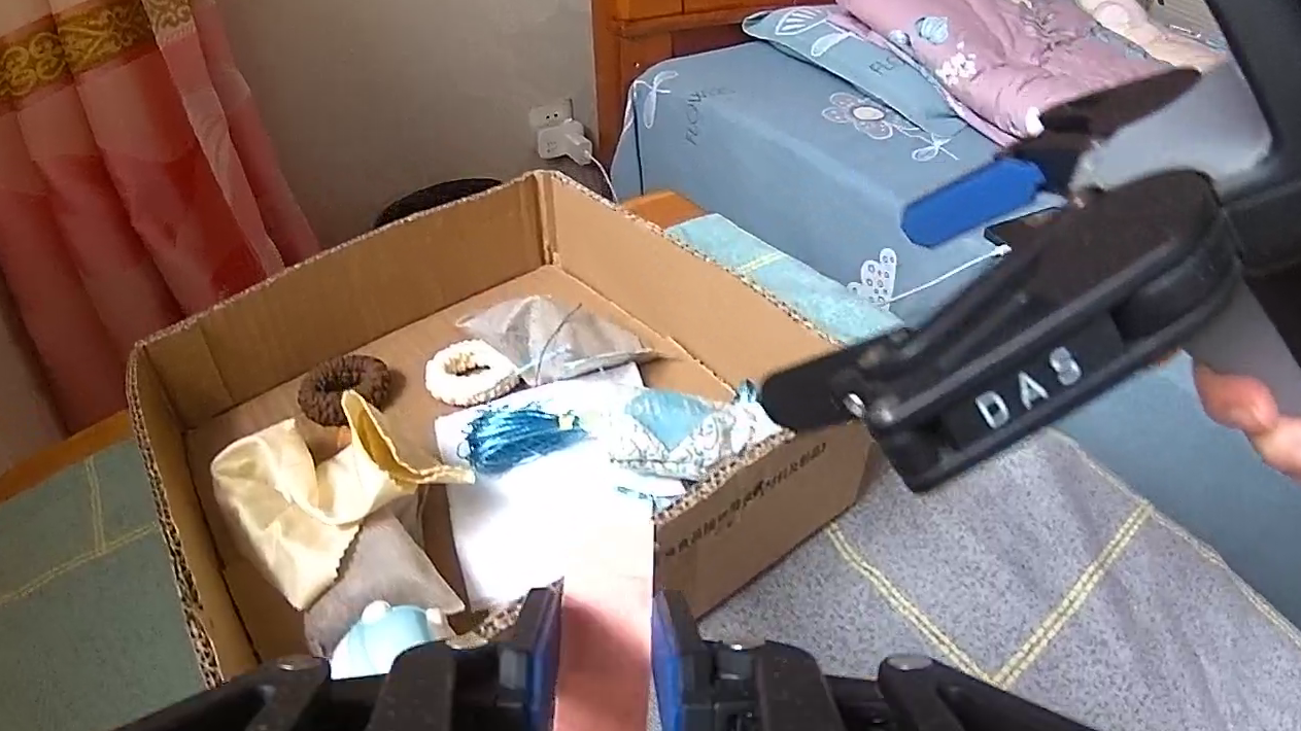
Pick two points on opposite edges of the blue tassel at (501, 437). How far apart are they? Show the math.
Real size ~ 4.3 cm
Endpoints: (466, 452), (560, 415)
Size in the image = sqrt((560 - 466)**2 + (452 - 415)**2) = 101 px
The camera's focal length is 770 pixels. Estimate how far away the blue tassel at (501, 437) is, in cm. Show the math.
Distance = focal length * real size / size in the image = 770 * 4.3 / 101 = 32.8 cm
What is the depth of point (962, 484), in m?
0.34
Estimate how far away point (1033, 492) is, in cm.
32.5
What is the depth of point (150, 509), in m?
0.34
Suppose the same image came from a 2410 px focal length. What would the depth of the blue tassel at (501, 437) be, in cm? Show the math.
Distance = focal length * real size / size in the image = 2410 * 4.3 / 101 = 102.6 cm
